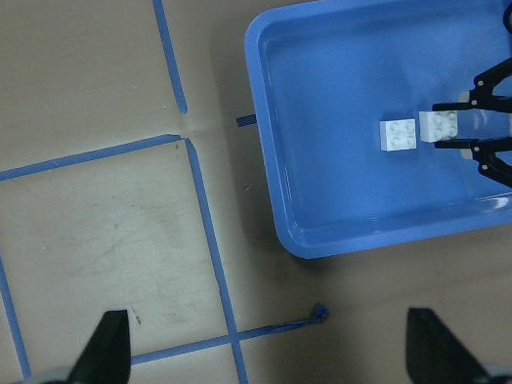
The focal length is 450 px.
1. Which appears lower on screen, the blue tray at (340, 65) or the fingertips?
the fingertips
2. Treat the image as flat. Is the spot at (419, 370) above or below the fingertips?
below
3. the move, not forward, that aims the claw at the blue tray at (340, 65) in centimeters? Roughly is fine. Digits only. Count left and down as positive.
[-10, -11]
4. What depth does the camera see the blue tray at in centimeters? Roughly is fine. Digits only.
50
